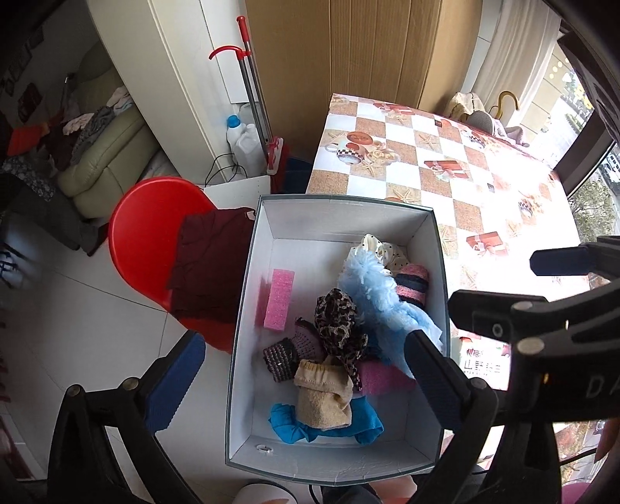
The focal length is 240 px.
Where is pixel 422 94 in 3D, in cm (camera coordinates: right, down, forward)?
(35.1, -50.4, 50.6)

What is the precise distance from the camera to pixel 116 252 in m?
0.419

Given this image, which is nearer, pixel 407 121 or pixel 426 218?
pixel 426 218

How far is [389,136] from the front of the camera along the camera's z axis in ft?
1.384

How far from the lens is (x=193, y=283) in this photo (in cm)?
57.9

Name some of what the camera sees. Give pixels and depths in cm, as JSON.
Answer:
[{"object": "leopard-print scrunchie", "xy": [339, 322], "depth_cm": 20.9}, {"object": "white cardboard box", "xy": [341, 217], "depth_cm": 28.4}, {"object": "pink sponge", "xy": [279, 299], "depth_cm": 26.2}, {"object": "beige cloth", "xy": [326, 396], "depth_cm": 19.6}, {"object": "dark red garment", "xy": [209, 264], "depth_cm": 59.1}, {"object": "red chair", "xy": [151, 240], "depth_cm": 50.5}]

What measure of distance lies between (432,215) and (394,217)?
4.7 centimetres

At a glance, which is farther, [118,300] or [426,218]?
[118,300]

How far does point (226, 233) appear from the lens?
0.617m

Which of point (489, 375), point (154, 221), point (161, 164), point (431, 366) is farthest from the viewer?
point (161, 164)

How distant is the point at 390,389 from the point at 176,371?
0.799 feet

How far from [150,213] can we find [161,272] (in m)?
0.163

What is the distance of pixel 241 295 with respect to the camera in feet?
0.696

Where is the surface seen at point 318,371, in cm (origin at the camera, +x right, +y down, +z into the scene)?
(1.3, 9.9, 20.7)

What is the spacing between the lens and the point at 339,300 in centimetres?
21.5

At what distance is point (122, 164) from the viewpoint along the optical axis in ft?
2.606

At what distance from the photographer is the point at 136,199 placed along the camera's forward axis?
0.441 meters

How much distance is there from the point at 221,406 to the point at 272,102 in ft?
3.995
